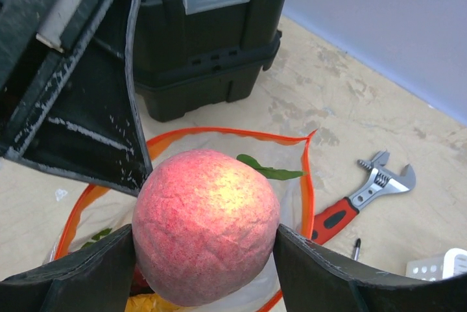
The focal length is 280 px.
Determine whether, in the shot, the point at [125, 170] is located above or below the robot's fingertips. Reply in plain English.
In the shot, the point at [125, 170] is above the robot's fingertips.
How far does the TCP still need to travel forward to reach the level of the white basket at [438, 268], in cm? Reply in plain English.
In the gripper's forward direction, the gap from the tips to the white basket at [438, 268] measures 6.7 cm.
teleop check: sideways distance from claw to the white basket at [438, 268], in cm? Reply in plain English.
The lateral shift required before the jaws line up with the white basket at [438, 268] is 26.8 cm to the right.
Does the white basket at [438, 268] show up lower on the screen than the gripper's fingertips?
Yes.
